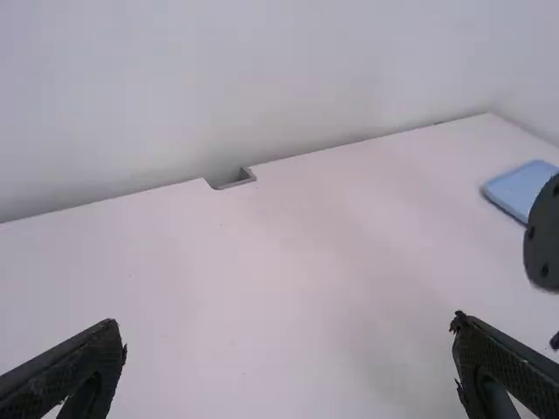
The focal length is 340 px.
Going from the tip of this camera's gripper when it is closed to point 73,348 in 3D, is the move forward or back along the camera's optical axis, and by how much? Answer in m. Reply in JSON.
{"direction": "back", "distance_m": 0.020}

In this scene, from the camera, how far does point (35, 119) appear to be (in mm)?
318

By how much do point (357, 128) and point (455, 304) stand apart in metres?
0.361

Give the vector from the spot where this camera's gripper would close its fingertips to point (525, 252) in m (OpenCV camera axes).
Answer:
(0.124, -0.014, 0.082)

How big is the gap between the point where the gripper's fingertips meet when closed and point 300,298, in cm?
24.9

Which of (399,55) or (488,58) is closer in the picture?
(399,55)

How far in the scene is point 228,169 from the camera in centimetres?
50.0

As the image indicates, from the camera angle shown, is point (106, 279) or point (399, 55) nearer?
point (106, 279)

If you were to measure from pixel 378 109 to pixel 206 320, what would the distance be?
492 mm

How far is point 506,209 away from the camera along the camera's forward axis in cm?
54.9

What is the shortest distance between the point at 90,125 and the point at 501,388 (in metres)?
0.395

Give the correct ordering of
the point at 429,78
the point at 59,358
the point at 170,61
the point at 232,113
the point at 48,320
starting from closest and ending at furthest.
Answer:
1. the point at 59,358
2. the point at 48,320
3. the point at 170,61
4. the point at 232,113
5. the point at 429,78

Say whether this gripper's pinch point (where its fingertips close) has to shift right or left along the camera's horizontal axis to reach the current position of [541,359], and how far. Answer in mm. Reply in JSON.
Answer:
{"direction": "right", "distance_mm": 51}

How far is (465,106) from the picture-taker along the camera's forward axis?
32.19 inches

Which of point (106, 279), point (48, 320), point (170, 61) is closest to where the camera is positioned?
point (48, 320)

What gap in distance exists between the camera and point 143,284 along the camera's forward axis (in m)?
0.315

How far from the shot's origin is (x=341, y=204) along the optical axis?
0.469m

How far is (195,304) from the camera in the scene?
1.019 feet

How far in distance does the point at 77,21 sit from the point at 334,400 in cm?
38.5

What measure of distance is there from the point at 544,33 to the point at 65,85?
999mm

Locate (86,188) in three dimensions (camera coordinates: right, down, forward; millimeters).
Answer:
(-231, -28, 390)

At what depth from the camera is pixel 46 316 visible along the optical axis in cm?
27.4

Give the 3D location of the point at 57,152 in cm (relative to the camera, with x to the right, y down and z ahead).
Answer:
(-23.7, -6.2, 34.8)

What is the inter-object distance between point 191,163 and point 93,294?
215 mm

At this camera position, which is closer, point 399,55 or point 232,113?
point 232,113

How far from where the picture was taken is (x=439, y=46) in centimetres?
61.1

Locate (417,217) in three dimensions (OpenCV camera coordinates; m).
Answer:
(0.184, 0.007, 0.483)
